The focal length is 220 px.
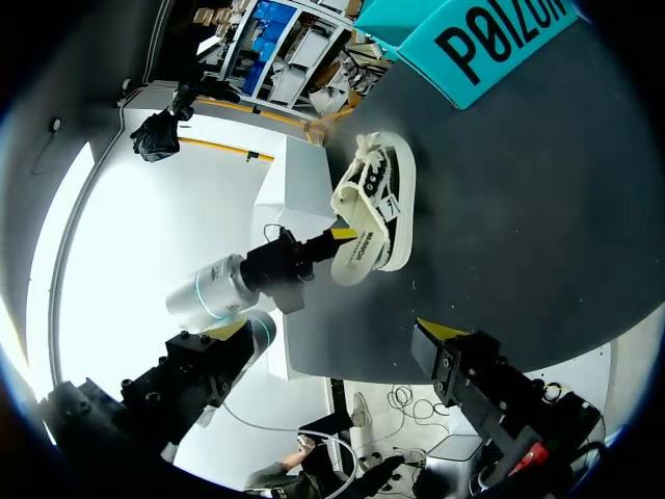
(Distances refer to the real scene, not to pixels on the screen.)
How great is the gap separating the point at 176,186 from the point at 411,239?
74.13 inches

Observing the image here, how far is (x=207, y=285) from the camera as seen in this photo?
31.3 cm

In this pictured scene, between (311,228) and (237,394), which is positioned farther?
(237,394)

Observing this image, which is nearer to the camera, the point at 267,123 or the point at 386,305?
the point at 386,305

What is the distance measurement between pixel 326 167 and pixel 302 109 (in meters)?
2.149

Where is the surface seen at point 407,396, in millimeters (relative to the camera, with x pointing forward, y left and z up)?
(1079, -449, -923)

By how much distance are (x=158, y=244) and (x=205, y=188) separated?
2.008ft

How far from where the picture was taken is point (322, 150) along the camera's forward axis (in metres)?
0.666

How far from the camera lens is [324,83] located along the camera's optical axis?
1.895 m

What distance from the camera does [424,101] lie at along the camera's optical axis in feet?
1.083

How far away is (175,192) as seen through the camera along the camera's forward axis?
1.413m

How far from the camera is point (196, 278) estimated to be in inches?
12.71

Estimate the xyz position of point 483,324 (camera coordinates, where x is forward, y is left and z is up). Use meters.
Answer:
(0.214, -0.184, -0.095)

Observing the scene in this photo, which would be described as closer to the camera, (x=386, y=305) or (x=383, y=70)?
(x=386, y=305)

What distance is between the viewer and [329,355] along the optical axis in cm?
49.6

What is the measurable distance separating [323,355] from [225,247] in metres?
1.350

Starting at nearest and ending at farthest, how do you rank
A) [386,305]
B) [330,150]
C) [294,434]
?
1. [386,305]
2. [330,150]
3. [294,434]

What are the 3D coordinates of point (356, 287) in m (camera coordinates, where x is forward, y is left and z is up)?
(0.446, -0.044, -0.082)

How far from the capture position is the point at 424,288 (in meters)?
0.305

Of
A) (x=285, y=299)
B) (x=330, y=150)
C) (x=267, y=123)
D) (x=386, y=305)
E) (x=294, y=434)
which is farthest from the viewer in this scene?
(x=267, y=123)

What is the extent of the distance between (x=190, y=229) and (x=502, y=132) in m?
1.827

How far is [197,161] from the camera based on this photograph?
157.0cm

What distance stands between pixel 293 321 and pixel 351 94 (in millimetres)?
2130
